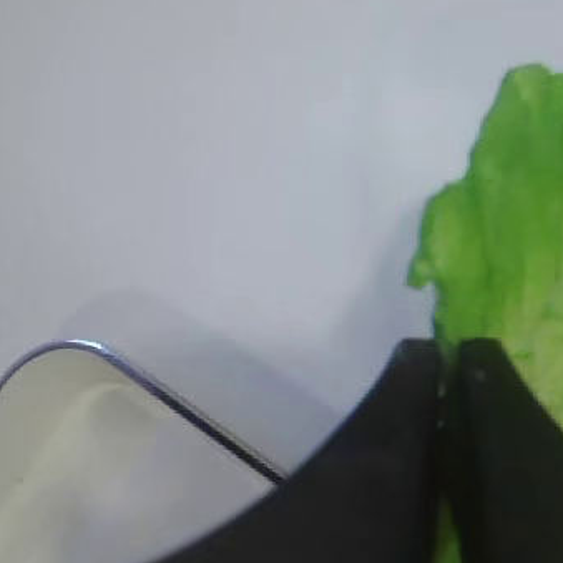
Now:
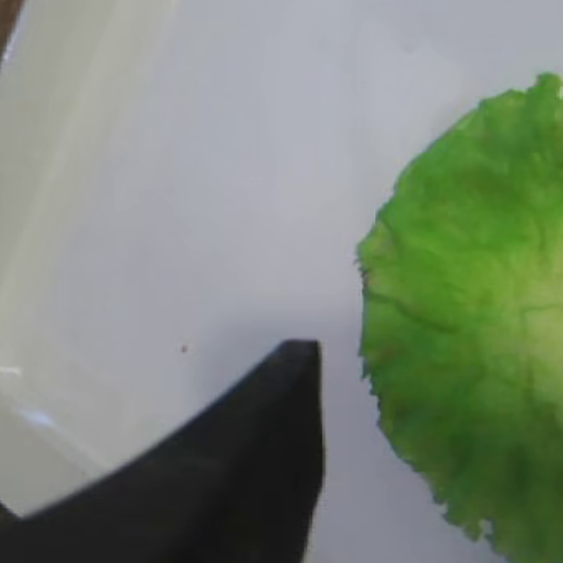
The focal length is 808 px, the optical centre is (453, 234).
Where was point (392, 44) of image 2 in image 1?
out of view
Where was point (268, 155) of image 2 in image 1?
out of view
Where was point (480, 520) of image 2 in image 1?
out of view
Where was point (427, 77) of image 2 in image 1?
out of view
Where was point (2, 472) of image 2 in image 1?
out of view
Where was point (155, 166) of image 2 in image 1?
out of view
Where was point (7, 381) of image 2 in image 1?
out of view
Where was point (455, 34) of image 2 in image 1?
out of view
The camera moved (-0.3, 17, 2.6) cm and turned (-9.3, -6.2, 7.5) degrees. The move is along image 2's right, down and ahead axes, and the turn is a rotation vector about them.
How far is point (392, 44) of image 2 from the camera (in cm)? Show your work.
In image 1: out of view, so can't triangulate
Depth by eye ≈ 23.8 cm
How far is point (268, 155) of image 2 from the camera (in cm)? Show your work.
In image 1: out of view, so can't triangulate
Depth by eye ≈ 25.1 cm
